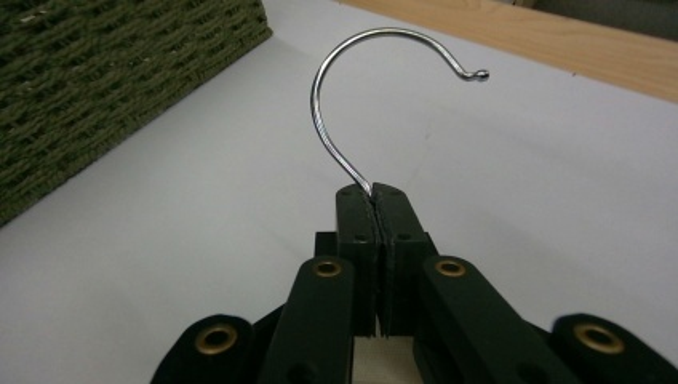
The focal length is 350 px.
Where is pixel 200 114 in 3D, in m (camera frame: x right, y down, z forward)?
(-0.100, -0.056, 0.251)

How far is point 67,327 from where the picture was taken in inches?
6.75

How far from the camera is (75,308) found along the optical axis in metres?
0.177

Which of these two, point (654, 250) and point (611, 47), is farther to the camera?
point (611, 47)

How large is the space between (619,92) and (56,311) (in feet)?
1.112

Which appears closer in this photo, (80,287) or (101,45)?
(80,287)

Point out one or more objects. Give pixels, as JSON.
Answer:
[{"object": "thin chrome wire hook", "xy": [315, 96]}]

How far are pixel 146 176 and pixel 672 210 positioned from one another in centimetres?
28.9

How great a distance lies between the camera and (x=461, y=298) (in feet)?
0.214

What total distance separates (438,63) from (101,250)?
24.6 cm

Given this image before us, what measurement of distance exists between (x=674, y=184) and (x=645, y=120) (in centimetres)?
4.4

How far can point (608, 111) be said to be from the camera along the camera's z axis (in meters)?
0.202

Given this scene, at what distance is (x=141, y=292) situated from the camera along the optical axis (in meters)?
0.177

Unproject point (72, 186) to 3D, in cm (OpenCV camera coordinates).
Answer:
(-17.5, -0.3, 22.7)

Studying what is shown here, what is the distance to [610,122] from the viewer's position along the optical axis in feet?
0.646

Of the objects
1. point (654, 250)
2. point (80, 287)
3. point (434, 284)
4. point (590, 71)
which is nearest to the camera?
point (434, 284)

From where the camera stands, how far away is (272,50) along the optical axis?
0.938ft

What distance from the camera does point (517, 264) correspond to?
6.24 inches
